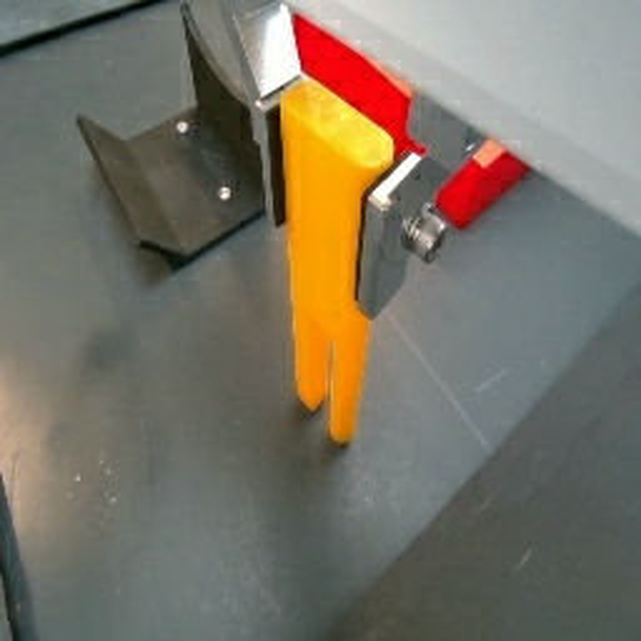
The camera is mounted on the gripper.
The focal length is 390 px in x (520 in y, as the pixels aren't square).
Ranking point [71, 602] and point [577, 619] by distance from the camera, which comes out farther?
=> point [71, 602]
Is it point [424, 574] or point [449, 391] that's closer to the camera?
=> point [424, 574]
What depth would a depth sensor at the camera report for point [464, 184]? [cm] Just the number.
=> 29.7
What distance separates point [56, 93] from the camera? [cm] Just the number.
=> 37.5
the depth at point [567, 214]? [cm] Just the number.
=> 33.2
